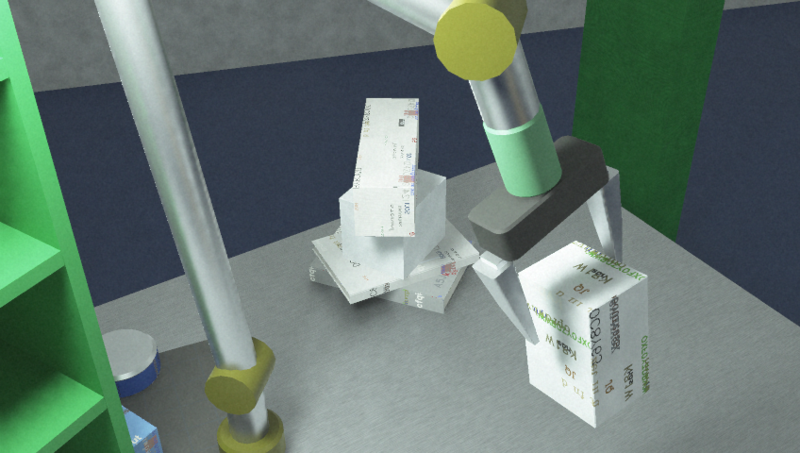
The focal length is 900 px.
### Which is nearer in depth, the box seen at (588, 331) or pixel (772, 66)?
box seen at (588, 331)

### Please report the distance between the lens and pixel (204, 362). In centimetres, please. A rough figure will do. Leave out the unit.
105

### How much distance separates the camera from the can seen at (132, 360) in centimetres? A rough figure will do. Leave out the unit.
101

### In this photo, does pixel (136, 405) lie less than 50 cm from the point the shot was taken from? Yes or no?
no

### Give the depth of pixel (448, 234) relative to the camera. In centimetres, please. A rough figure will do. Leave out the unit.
119

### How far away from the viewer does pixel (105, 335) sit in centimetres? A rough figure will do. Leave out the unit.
104

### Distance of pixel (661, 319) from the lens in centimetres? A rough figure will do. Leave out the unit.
110

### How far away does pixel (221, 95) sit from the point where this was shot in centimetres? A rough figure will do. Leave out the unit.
311

